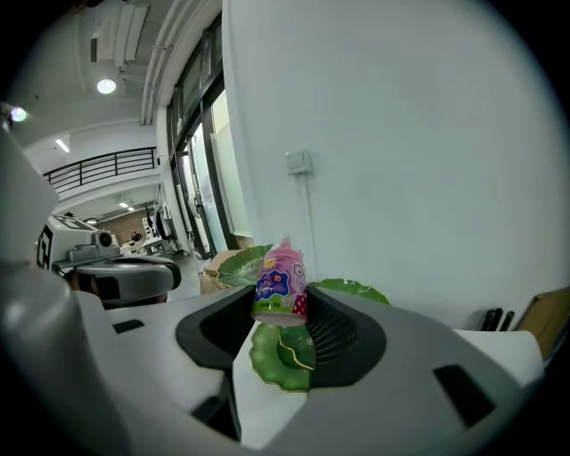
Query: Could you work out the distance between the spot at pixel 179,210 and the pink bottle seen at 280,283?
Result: About 4.377 metres, straight-line.
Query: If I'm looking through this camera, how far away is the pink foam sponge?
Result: I can't tell, because I don't see any pink foam sponge.
